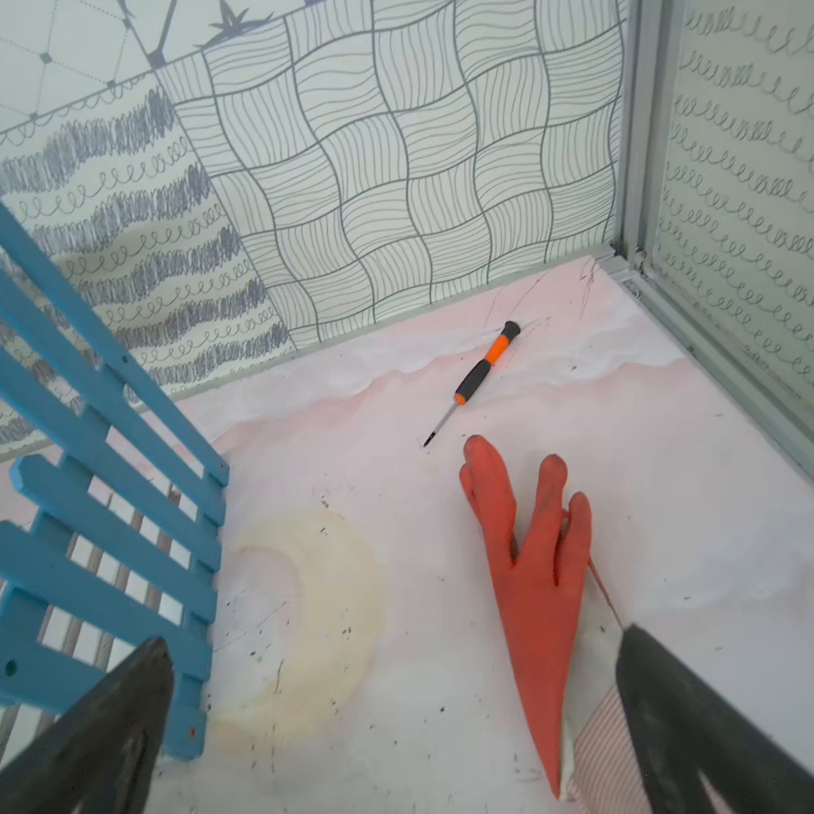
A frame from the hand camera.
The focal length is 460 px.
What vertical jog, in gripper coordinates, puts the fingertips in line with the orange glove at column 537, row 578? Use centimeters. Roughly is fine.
Down by 11cm
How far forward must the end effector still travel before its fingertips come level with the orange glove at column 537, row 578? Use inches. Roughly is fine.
Roughly 5in
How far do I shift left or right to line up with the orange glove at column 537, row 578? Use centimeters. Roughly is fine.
Right by 8cm
